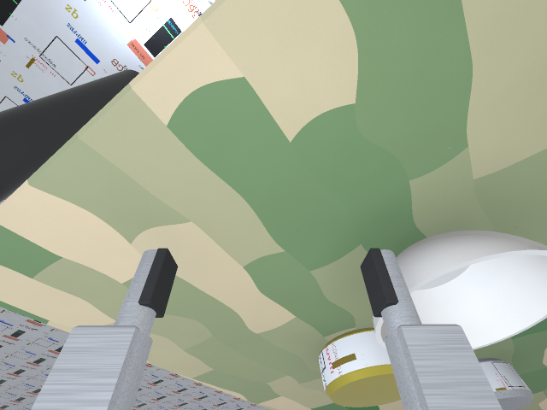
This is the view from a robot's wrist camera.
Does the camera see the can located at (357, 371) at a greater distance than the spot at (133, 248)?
yes
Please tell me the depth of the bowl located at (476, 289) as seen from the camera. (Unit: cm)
roughly 16.3 cm
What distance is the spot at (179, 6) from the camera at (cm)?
roughly 60.3 cm
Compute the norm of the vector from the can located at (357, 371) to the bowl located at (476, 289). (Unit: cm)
roughly 10.3 cm
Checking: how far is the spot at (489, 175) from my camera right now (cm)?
roughly 12.5 cm
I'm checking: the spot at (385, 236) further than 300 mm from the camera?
no
